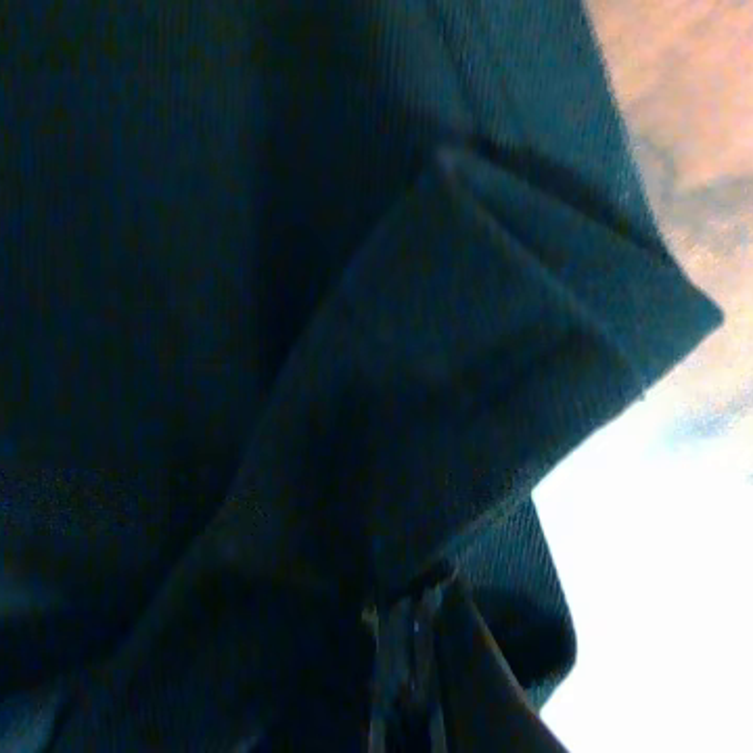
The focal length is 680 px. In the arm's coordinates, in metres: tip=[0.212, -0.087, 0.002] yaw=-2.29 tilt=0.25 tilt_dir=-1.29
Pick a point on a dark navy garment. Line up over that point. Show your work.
Dark navy garment: pixel (212, 285)
Spot straight below the gripper: (393, 601)
Gap right in the image ≈ -0.023 m
Gap up in the image ≈ 0.046 m
Image right, in the arm's axes = (cos(yaw), sin(yaw)) = (cos(-2.29), sin(-2.29)) = (-0.659, -0.752)
Image up, in the arm's axes = (-sin(yaw), cos(yaw)) = (0.752, -0.659)
Move = gap right · image right + gap up · image up = -0.023 · (-0.659, -0.752) + 0.046 · (0.752, -0.659) = (0.050, -0.013) m
Target = tip + move = (0.212, -0.087) + (0.050, -0.013) = (0.262, -0.100) m
Distance to move = √(0.050² + (-0.013)²) = 0.052 m
Lined up already (within 0.02 m)? 0.052 ≥ 0.02, so no
